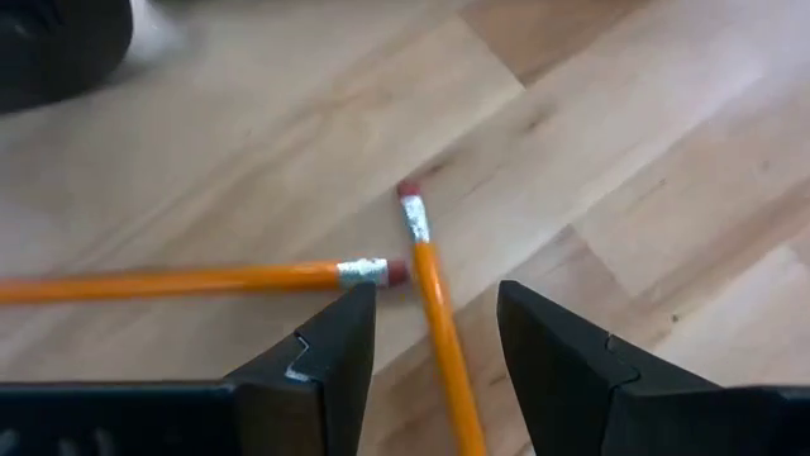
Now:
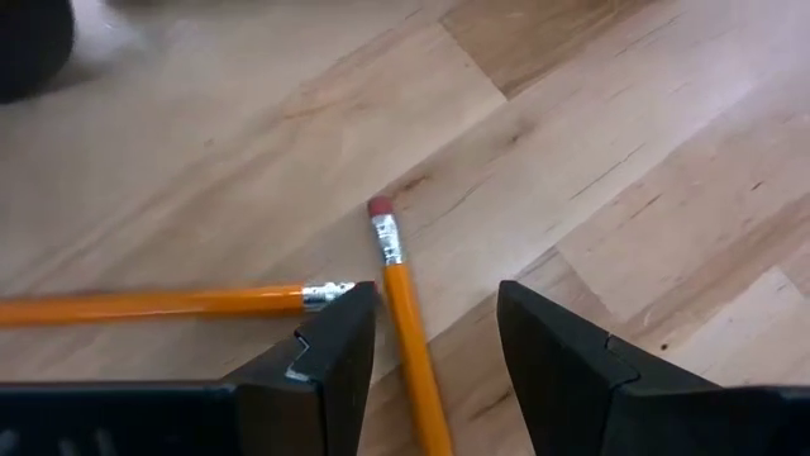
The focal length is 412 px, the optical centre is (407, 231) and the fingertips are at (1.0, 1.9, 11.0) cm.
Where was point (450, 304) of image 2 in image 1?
[474, 277]
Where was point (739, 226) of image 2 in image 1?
[747, 206]
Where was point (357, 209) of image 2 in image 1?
[387, 191]
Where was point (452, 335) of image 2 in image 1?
[476, 306]
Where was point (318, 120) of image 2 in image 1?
[346, 111]
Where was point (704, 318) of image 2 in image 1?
[713, 292]
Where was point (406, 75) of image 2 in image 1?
[428, 67]
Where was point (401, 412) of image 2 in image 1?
[429, 377]
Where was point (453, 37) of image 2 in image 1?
[473, 30]
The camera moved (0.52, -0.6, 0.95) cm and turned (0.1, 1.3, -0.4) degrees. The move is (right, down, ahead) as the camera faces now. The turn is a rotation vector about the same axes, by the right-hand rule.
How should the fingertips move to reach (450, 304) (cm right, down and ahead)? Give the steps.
Same point in image 1: (474, 277)
Lens distortion: small
With the camera's turn undone = (474, 277) rotated by (-0.1, -1.3, 0.4) degrees = (464, 278)
Shift in y = 278 − 304 = -26 px
Pixels from centre = 278 − 231 = 47 px
Depth = (focal length × move down − pixels from centre × move ahead) / shift = (412 × (-0.6) − 47 × 0.95) / (-26) = (-247.2 − 44.65) / (-26) = -291.85 / (-26) = 11.2 cm
Right of the camera = (x − centre x) × depth / focal length = (450 − 407) × 11.2 / 412 = 1.2 cm
Down from the camera = (y − centre y) × depth / focal length = (304 − 231) × 11.2 / 412 = 2.0 cm
From the fingertips = (right, down, depth) − fingertips = (1.2, 2.0, 11.2) − (1.0, 1.9, 11.0) = (0.2, 0.1, 0.2) cm
If I closed now, would that point be between the fingertips? yes
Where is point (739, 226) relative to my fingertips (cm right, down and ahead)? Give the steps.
Same point in image 1: (747, 206)
Lens distortion: small
With the camera's turn undone = (747, 206) rotated by (-0.1, -1.3, 0.4) degrees = (732, 209)
Shift in y = 209 − 226 = -17 px
Pixels from centre = 209 − 231 = -22 px
Depth = (focal length × move down − pixels from centre × move ahead) / shift = (412 × (-0.6) − (-22) × 0.95) / (-17) = (-247.2 − (-20.9)) / (-17) = -226.3 / (-17) = 13.3 cm
Right of the camera ≈ 10.9 cm
Down from the camera ≈ -0.2 cm
From the fingertips = (right, down, depth) − fingertips = (10.9, -0.2, 13.3) − (1.0, 1.9, 11.0) = (9.9, -2.1, 2.3) cm
If I closed now, would that point be between the fingertips? no
